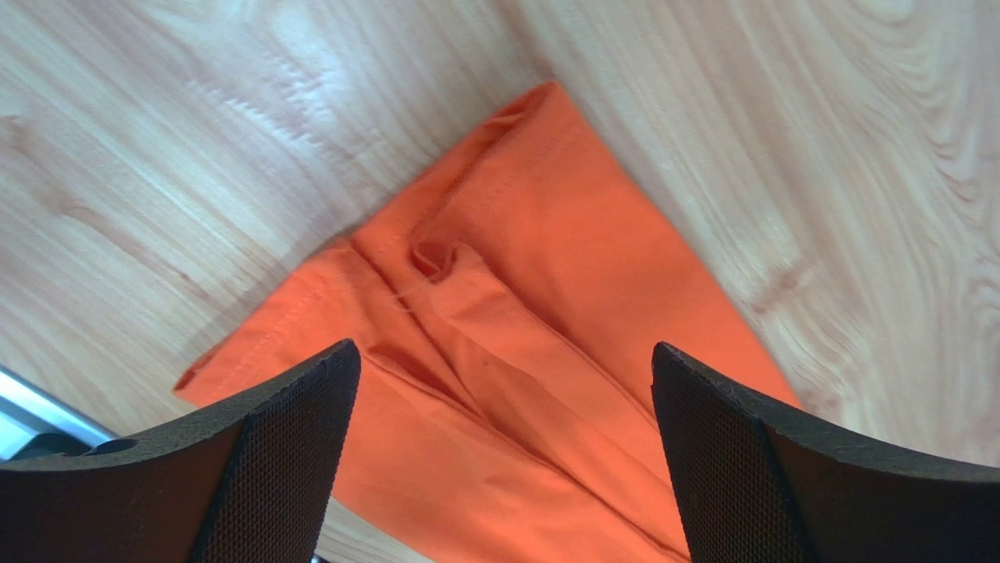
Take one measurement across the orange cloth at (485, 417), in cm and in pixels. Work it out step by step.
Real span: about 21.9 cm
Edges: (362, 516), (692, 252)
Span in the image = sqrt((692 - 362)^2 + (516 - 252)^2) = 423 px
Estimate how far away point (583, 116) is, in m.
0.193
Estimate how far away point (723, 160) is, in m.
0.216
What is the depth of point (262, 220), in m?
0.199
